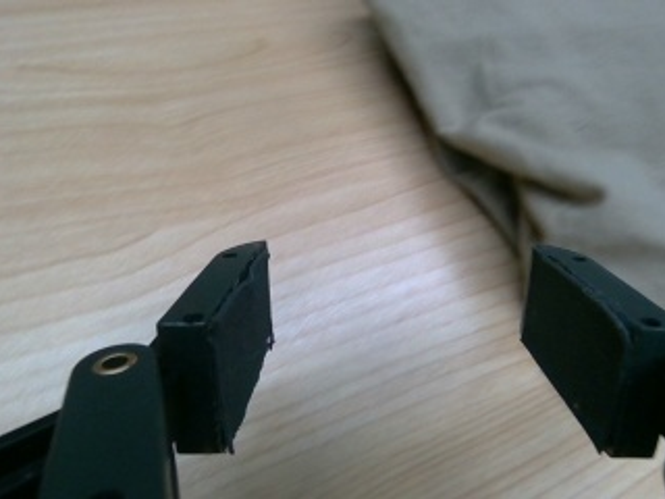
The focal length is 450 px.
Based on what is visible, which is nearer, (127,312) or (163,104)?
(127,312)

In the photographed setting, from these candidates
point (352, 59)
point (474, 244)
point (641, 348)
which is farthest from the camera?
point (352, 59)

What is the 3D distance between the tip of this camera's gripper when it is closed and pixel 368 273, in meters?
0.035

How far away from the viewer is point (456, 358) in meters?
0.134

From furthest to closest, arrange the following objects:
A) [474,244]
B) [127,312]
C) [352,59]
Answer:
[352,59] > [474,244] > [127,312]

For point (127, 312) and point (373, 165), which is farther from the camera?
point (373, 165)

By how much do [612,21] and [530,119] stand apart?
2.22 inches

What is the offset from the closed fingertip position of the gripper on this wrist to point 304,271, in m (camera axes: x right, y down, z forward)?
(-0.024, -0.001, 0.033)

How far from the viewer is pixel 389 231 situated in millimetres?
158

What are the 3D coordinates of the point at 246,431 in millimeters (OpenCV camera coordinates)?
(-22, 47, 118)

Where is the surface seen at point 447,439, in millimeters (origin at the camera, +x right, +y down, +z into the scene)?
(31, 52, 121)

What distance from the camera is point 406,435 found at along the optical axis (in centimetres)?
12.1

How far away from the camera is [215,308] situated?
72 millimetres

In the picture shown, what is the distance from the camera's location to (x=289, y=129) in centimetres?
18.1

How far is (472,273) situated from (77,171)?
14.0 cm

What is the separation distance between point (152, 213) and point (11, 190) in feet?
0.152

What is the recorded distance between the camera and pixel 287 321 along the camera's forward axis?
0.136m

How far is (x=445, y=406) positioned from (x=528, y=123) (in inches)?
3.93

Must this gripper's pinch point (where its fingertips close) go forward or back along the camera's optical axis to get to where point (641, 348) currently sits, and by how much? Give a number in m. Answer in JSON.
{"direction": "back", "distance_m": 0.048}

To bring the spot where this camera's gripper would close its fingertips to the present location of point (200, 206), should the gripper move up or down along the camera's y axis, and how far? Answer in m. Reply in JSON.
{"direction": "up", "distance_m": 0.022}

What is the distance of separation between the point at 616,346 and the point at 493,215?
101 millimetres

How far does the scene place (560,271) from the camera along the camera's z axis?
0.083 m

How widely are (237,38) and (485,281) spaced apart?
0.157 m

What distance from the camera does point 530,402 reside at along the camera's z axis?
0.422 ft

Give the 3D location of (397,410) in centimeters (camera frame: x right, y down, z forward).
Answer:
(1.8, 4.5, 12.4)

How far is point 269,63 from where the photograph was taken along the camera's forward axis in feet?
0.667

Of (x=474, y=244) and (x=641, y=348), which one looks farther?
(x=474, y=244)
